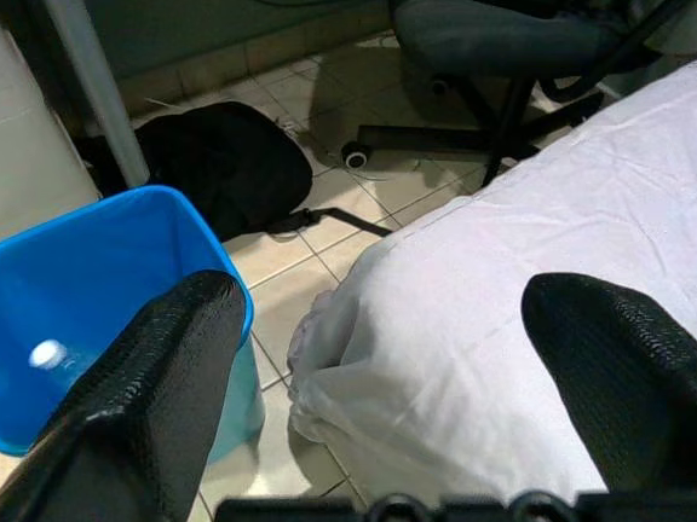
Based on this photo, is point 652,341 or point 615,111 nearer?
point 652,341

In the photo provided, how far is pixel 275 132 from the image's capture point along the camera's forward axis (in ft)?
3.488

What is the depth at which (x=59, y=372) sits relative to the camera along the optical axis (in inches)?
24.48

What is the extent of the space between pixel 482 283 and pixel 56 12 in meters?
0.594

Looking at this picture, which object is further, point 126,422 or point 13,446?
point 13,446

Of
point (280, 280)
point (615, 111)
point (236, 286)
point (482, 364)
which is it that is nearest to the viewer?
point (236, 286)

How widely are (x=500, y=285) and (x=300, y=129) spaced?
0.997 m

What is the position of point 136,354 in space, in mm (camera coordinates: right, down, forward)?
(-29, 13, 67)

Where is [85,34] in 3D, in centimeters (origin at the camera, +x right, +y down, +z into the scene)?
(-33.8, -29.2, 62.5)

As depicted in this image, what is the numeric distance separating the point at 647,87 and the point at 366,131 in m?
0.694

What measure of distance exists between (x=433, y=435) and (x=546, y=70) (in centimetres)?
75.1

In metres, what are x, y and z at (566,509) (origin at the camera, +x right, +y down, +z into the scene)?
(0.023, 0.026, 0.050)

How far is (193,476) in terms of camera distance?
0.075 meters

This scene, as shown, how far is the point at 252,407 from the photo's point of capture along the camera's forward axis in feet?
2.253

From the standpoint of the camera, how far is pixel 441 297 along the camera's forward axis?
33.0 centimetres

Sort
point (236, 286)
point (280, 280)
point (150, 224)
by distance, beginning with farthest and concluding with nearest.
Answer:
1. point (280, 280)
2. point (150, 224)
3. point (236, 286)

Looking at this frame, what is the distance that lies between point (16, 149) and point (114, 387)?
73.6 cm

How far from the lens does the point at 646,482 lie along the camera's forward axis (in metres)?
0.068

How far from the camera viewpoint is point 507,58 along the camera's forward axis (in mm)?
826

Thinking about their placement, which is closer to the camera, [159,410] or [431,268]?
[159,410]

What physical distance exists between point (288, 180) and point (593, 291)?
96.1 cm

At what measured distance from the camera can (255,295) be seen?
0.904m

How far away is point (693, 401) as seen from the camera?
5.9cm
